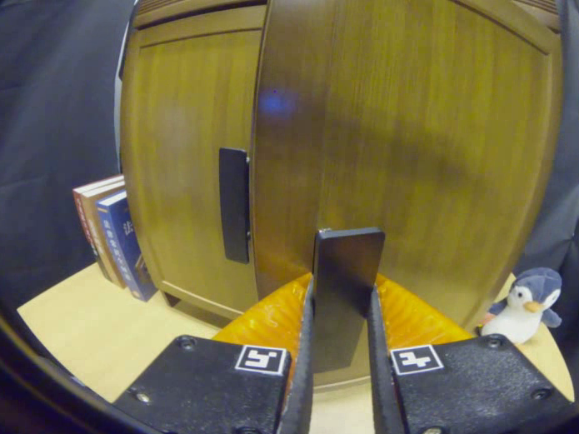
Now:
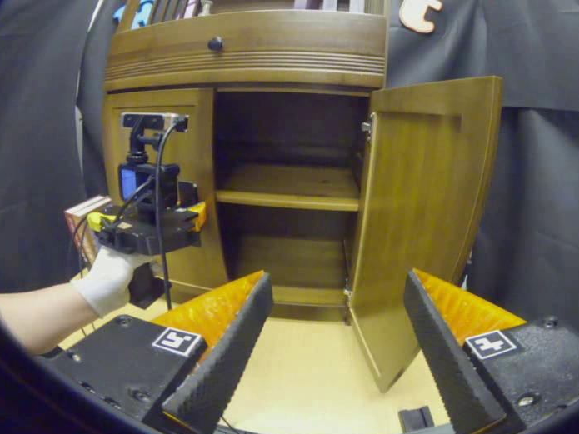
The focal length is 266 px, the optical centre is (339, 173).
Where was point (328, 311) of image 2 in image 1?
hidden
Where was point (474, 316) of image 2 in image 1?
on the gripper
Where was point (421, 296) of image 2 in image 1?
on the gripper
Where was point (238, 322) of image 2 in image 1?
on the gripper
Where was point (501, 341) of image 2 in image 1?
on the gripper
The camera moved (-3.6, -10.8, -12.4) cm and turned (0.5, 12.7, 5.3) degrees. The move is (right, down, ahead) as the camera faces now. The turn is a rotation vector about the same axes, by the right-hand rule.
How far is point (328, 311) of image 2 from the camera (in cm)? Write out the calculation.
In image 1: hidden, so can't triangulate
Estimated depth ~ 59.2 cm
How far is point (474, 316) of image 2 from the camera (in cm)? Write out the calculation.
In image 1: it moves with the camera, so can't triangulate
Estimated depth ~ 8.9 cm
